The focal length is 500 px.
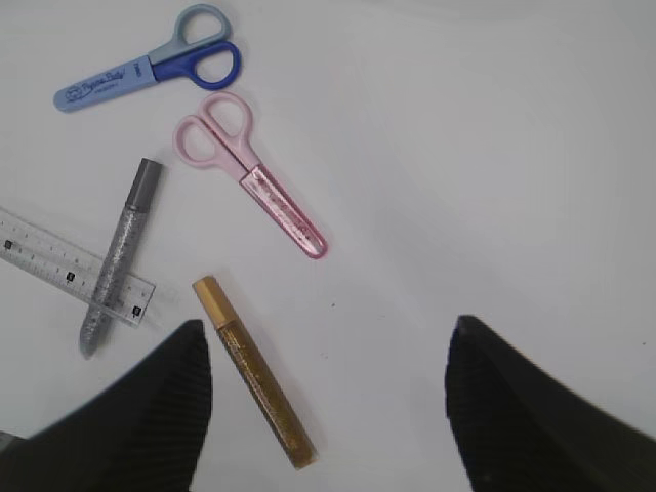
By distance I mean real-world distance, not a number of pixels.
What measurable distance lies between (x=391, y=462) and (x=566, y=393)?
25.0cm

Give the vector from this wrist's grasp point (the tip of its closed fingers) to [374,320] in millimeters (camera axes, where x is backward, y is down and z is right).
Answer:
(-189, 32, 28)

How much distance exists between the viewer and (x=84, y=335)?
1.034 ft

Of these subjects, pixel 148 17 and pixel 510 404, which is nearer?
pixel 510 404

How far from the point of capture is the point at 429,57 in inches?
12.16

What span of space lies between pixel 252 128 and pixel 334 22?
0.083 meters

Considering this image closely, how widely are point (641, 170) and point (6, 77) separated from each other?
402 mm

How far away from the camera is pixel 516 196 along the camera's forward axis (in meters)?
0.303

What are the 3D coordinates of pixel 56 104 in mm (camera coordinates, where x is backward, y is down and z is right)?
(-324, -78, -175)

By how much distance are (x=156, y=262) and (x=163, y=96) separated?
4.19 inches

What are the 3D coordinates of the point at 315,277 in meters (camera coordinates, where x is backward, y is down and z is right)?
(-0.313, 0.032, -0.010)

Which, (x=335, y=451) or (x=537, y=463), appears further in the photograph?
(x=335, y=451)

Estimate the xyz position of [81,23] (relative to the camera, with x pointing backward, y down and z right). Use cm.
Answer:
(-32.9, -13.2, -16.1)

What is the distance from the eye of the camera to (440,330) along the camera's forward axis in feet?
1.003

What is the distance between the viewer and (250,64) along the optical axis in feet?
1.047

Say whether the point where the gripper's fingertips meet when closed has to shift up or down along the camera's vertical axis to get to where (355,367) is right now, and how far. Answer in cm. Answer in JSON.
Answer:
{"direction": "down", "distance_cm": 6.2}

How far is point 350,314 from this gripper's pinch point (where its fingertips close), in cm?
19.3

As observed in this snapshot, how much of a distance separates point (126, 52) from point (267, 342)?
20.6 centimetres

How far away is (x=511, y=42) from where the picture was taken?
30.4cm

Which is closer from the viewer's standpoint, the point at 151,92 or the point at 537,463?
the point at 537,463

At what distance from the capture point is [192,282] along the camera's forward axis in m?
0.321

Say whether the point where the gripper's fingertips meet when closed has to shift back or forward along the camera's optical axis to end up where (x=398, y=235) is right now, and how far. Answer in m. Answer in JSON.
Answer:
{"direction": "forward", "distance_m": 0.188}

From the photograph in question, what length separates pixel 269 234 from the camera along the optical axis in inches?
12.45

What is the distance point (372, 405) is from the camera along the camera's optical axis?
0.309 m

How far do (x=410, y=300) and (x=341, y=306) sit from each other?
42mm
